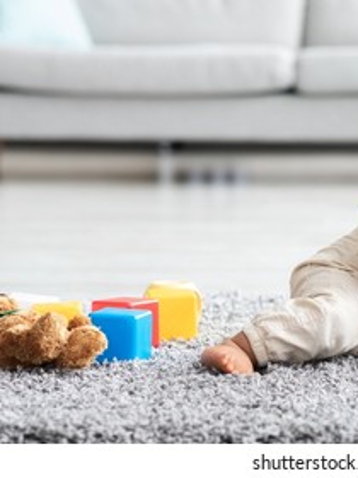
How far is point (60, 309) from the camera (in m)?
2.78
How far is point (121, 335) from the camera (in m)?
2.67
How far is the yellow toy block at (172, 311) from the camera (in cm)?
285.3
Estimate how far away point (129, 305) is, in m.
2.79
